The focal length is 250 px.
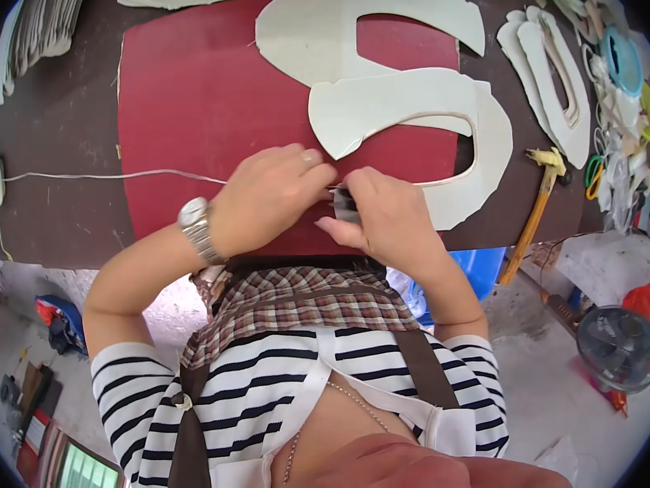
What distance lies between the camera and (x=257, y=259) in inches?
15.20

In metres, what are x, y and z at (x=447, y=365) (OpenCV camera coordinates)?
(0.121, 0.120, 0.205)

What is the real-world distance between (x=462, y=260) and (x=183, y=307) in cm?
147.8

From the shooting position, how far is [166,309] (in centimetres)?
113.2

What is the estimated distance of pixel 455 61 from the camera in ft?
0.672

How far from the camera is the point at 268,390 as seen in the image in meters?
0.171

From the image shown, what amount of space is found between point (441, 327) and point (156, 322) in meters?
1.471

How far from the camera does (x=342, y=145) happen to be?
8.94 inches

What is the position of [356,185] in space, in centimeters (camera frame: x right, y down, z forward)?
(2.8, -5.2, 22.0)

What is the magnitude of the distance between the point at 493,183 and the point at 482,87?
13.0 centimetres

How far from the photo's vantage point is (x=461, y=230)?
29.3 cm

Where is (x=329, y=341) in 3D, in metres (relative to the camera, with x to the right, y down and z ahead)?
(0.005, 0.091, 0.222)

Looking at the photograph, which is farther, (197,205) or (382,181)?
(382,181)

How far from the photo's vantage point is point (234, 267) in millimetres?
394

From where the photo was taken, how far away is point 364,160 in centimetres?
23.8

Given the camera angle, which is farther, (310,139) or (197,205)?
(310,139)

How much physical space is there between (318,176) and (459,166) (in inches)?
7.23

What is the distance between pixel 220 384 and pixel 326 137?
0.240 metres

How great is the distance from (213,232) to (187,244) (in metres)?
0.028

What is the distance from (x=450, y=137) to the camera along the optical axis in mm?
247
